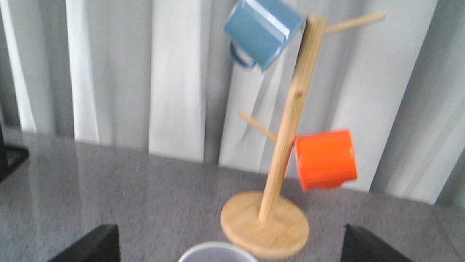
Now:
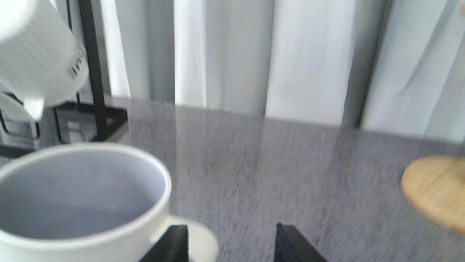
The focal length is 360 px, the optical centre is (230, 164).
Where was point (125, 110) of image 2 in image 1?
[26, 149]
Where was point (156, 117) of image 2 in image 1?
[54, 152]
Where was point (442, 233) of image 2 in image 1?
hidden
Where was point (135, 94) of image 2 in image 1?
[40, 128]
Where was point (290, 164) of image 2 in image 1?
[149, 197]
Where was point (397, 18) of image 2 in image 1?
[232, 92]
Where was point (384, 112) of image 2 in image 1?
[231, 154]
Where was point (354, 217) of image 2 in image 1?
[176, 239]
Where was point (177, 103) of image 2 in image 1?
[76, 138]
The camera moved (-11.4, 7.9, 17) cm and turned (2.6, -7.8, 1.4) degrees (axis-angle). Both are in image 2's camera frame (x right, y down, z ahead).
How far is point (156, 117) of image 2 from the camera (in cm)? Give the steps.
Match in image 1: (54, 152)
Lens distortion: small
Corrected for the turn = (54, 152) rotated by (-2.6, 7.8, -1.4) degrees = (111, 172)
Disparity in y = 172 - 117 = 55 px
Pixels from centre = 172 - 164 = 8 px
Depth = (focal length × move down - pixels from centre × move ahead) / disparity = (360 × 7.9 - 8 × 17) / 55 = (2844 - 136) / 55 = 2708 / 55 = 49.2 cm
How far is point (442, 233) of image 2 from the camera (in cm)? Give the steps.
Match in image 1: hidden, so can't triangulate
Depth ≈ 31.3 cm
